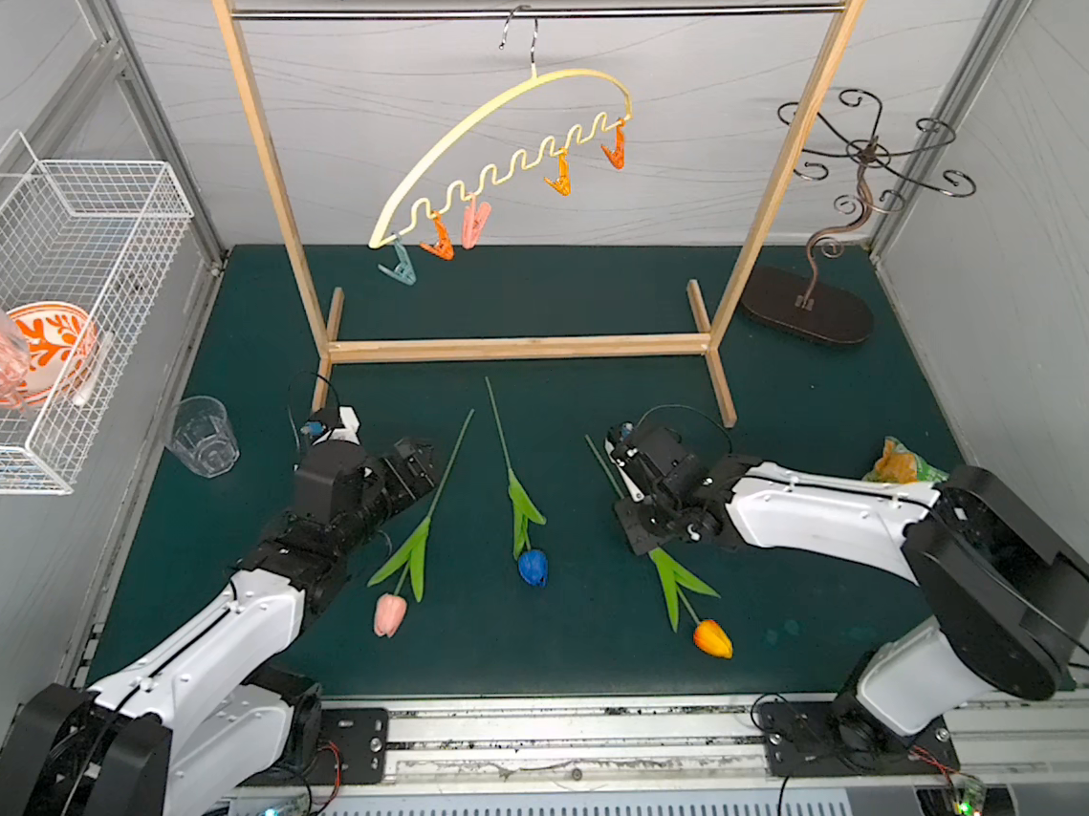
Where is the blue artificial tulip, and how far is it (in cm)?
(533, 568), 85.3 cm
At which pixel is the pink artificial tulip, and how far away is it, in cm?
(390, 611), 81.7 cm
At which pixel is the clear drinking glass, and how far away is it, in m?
(202, 438), 0.982 m
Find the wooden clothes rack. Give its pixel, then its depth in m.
(334, 347), 1.063 m
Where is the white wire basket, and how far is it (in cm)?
(110, 235), 81.0 cm
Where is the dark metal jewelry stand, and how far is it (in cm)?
(784, 299), 114.5 cm
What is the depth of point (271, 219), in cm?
84.1
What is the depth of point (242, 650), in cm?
53.1
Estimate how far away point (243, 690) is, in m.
0.639
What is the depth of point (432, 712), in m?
0.785
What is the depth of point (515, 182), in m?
0.804
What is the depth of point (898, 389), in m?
1.068
